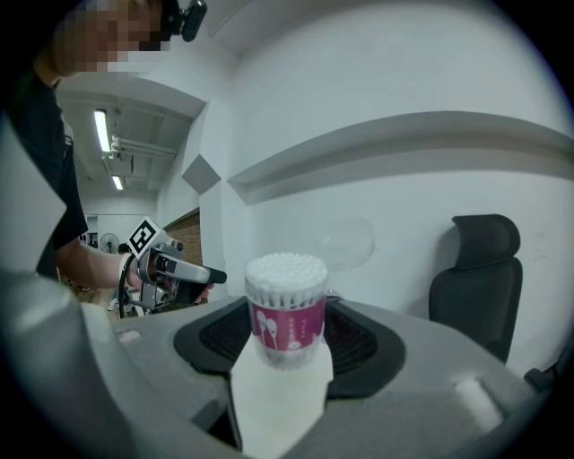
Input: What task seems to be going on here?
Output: Someone seems to be using a hand-held gripper to handle a round tub of cotton swabs.
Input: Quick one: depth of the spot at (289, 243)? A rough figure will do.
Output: approx. 72 cm
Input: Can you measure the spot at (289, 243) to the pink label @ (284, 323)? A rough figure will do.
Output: approx. 65 cm
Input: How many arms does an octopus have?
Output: An octopus has eight arms.
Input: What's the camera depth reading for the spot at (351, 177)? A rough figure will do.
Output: approx. 53 cm
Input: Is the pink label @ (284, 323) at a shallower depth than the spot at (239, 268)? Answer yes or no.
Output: yes
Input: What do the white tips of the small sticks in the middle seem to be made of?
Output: They seem to be made of cotton.
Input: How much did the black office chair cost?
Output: Can't tell from the photo.
